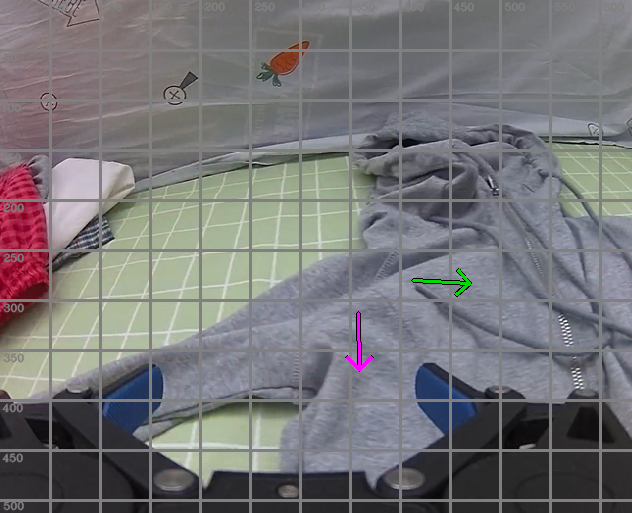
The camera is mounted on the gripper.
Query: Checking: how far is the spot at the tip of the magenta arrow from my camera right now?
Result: It's 202 mm away.
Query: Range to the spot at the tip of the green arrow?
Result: Approximately 235 mm.
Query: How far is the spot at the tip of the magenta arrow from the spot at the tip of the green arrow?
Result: Around 91 mm.
